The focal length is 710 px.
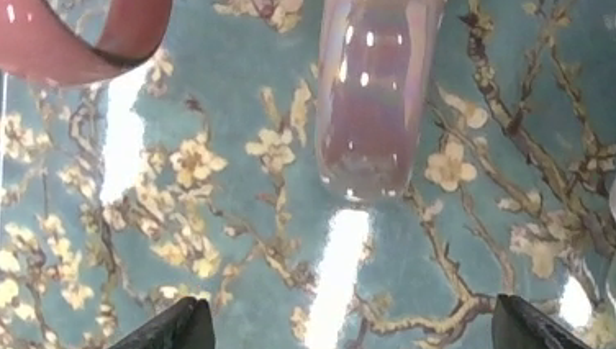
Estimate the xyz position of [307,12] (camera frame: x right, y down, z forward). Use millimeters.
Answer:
(0, -50, 222)

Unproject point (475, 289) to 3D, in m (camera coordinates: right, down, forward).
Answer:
(0.056, 0.038, 0.231)

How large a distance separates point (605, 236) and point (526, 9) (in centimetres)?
7.6

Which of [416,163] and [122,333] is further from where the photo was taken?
[122,333]

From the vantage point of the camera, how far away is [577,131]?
0.701 ft

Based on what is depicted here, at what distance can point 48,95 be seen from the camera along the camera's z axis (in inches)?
9.72

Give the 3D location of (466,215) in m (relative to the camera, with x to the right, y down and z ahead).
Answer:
(0.051, 0.013, 0.226)

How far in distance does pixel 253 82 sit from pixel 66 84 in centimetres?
9.3

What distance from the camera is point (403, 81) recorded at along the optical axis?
0.122 meters

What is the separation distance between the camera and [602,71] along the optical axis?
20.8cm

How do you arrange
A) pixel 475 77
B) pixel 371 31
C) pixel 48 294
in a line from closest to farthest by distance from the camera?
1. pixel 371 31
2. pixel 475 77
3. pixel 48 294

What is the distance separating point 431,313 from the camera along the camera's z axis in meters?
0.236

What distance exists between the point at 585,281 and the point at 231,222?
0.391 ft

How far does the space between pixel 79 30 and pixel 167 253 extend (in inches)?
3.11

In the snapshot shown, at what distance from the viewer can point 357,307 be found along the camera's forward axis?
0.791 feet

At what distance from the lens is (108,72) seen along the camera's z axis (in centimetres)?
14.3

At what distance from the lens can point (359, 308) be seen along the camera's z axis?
0.241 m

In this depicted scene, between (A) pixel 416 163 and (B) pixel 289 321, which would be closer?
(A) pixel 416 163

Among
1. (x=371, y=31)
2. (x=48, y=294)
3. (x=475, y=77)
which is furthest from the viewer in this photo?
(x=48, y=294)

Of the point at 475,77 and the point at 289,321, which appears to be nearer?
the point at 475,77

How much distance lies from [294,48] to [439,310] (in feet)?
0.324

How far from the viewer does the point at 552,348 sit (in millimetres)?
105

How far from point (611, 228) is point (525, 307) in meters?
0.103
